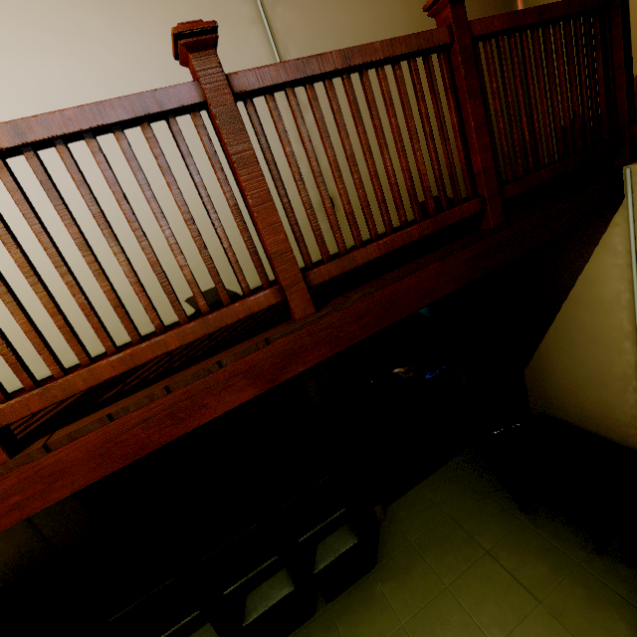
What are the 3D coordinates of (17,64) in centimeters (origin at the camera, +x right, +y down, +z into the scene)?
(-187, -158, 198)

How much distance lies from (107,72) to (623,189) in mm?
3468

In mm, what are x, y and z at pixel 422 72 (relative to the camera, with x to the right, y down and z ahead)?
(986, -2335, 3020)

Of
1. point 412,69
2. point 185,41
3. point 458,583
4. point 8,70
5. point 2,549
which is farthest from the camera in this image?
point 458,583

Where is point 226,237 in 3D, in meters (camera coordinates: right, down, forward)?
(-0.35, -0.31, 1.22)

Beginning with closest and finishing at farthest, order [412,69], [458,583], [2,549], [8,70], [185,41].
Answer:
[185,41]
[412,69]
[8,70]
[2,549]
[458,583]

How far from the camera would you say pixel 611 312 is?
2.39 metres

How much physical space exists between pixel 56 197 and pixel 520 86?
6.96 feet

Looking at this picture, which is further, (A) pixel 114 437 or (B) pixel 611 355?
(B) pixel 611 355

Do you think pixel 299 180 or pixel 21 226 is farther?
pixel 21 226

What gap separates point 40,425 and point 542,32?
3.01 metres

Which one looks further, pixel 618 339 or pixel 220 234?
pixel 618 339

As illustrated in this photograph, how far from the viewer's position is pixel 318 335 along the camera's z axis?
1383 millimetres

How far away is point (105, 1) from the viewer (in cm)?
209

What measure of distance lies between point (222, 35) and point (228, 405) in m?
2.71

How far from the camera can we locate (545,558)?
9.19ft

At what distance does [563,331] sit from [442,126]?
89.5 inches

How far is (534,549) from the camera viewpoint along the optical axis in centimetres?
289

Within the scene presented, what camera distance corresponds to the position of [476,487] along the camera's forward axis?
3635mm

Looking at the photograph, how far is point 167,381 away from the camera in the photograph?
4.00 feet

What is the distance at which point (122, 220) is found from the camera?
231cm

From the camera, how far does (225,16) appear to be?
236cm

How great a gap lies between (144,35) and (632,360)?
167 inches
